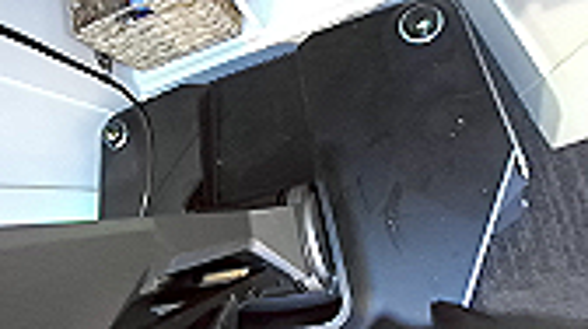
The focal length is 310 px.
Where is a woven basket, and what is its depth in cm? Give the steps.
Location: (145, 33)
Opposite edges: (78, 35), (232, 35)
Size in pixels = 232 − 78 = 154 px
Real size ≈ 32.5 cm
Depth = focal length × real size ÷ size in pixels = 310 × 32.5 ÷ 154 = 65.4 cm
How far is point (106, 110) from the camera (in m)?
0.708
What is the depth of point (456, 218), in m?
0.358
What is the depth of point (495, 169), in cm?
35.4
